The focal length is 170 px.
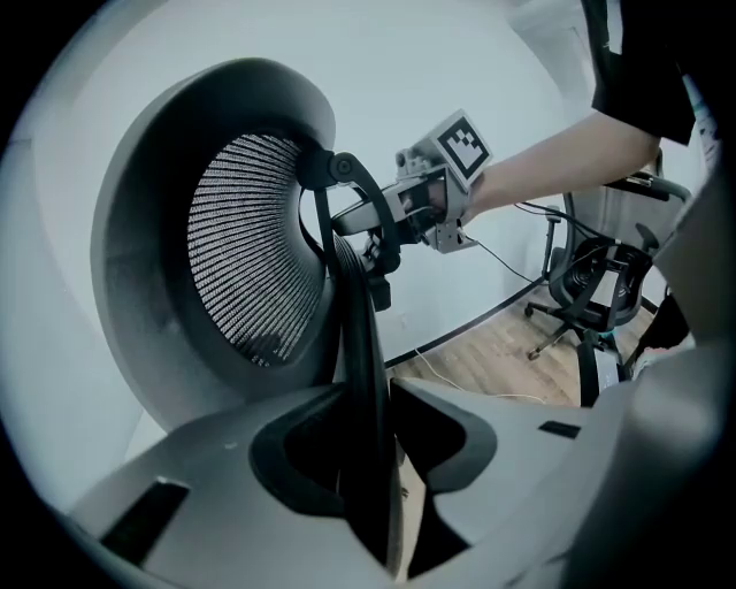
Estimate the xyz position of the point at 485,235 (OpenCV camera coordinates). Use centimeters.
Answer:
(62.0, -30.5, 77.8)

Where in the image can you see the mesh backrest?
[247, 247]

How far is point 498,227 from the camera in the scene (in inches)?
30.38

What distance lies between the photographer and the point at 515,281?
1.006 metres

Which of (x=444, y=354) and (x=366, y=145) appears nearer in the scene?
(x=366, y=145)

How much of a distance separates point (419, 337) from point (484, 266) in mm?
572

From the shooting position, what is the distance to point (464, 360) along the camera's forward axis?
936 mm

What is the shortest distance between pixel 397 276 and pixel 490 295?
71.1 centimetres

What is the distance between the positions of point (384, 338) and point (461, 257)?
0.602m

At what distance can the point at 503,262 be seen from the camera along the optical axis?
89.9 centimetres

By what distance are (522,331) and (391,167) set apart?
123.3cm

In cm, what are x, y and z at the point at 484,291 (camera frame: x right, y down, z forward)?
(73.9, -1.2, 97.0)

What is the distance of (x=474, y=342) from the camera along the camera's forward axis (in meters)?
1.002

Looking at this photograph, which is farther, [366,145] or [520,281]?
[520,281]

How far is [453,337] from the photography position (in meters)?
1.078

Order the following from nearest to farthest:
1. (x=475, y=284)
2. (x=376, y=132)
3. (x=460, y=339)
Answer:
(x=376, y=132) < (x=475, y=284) < (x=460, y=339)

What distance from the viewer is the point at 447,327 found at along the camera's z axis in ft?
3.398

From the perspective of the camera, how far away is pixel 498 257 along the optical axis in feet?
2.847
